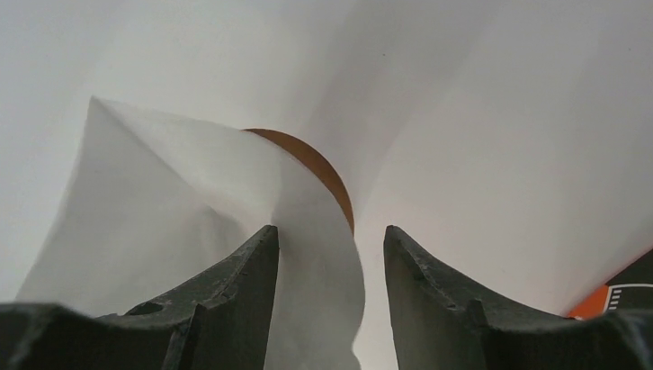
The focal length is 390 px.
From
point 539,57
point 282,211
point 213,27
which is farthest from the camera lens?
point 213,27

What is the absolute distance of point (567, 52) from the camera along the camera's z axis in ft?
1.038

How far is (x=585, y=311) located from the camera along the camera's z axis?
0.299 metres

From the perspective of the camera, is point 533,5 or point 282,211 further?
point 533,5

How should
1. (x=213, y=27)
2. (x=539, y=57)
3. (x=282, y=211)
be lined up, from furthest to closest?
(x=213, y=27)
(x=539, y=57)
(x=282, y=211)

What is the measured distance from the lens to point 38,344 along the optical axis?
0.033 metres

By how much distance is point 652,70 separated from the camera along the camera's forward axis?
1.014 feet

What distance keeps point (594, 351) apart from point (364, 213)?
0.977ft

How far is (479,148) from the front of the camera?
0.324m

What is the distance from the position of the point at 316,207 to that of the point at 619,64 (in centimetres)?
32.0

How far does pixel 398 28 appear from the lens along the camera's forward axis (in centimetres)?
33.2

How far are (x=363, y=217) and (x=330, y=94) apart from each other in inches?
4.31

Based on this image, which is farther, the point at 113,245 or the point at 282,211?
the point at 113,245

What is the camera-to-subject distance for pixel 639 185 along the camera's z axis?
0.310 m

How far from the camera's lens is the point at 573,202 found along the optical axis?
12.40 inches

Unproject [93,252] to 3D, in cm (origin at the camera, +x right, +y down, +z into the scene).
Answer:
(-21.4, 6.2, 35.9)

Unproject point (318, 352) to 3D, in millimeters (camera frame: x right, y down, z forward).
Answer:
(-3, 62, 143)

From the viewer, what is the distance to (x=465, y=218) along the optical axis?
1.064 ft

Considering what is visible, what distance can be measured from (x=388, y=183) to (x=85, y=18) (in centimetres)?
31.6

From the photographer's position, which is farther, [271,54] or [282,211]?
[271,54]

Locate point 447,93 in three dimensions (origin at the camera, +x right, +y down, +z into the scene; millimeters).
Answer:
(103, -78, 327)

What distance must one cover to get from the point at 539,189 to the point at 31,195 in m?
0.457

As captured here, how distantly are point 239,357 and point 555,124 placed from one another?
1.064 feet
